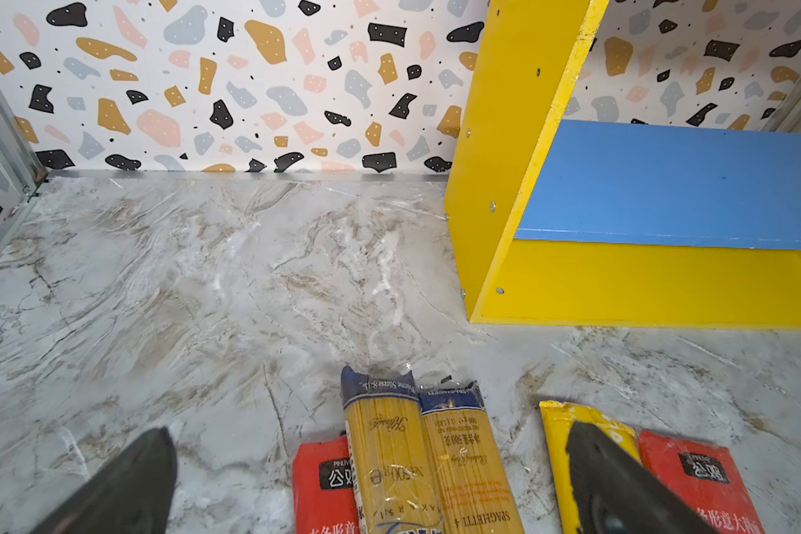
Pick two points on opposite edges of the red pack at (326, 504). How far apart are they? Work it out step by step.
Real size ≈ 4.7 cm
Edges: (294, 508), (354, 501)
Size in pixels = √((354 - 294)² + (508 - 501)²) = 60 px
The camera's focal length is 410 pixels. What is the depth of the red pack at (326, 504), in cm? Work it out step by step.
Distance = focal length × real size / size in pixels = 410 × 4.7 / 60 = 32.1 cm
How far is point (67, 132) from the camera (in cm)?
59.4
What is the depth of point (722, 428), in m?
0.418
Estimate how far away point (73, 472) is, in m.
0.348
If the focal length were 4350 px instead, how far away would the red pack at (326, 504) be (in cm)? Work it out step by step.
Distance = focal length × real size / size in pixels = 4350 × 4.7 / 60 = 340.8 cm
